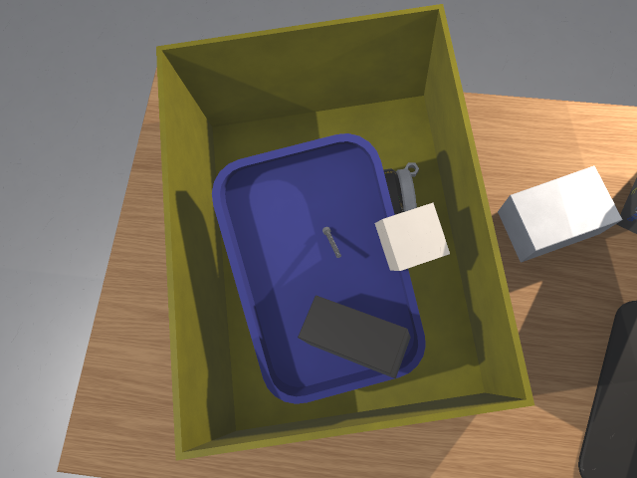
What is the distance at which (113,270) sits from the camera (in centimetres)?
65.8

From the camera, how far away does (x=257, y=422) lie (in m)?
0.587

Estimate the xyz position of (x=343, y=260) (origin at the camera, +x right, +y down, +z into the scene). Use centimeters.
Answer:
(2.7, 2.2, 52.1)

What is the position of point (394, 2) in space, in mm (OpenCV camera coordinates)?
(278, -861, 1822)

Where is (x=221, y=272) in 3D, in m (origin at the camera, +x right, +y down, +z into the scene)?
(-0.118, 0.041, 0.629)

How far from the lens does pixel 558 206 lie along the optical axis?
0.554m

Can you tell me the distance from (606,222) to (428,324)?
23.2 cm

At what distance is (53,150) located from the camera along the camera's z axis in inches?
71.09

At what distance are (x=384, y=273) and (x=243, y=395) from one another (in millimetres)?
227

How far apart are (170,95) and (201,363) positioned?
10.93 inches

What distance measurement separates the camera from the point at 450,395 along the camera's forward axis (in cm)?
57.0

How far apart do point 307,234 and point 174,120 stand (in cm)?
18.3

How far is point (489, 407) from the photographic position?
0.408 m

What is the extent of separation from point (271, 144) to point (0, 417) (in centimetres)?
142.5

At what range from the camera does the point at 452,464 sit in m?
0.554

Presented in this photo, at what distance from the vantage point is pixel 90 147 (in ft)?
5.886

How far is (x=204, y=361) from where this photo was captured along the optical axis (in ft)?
1.695
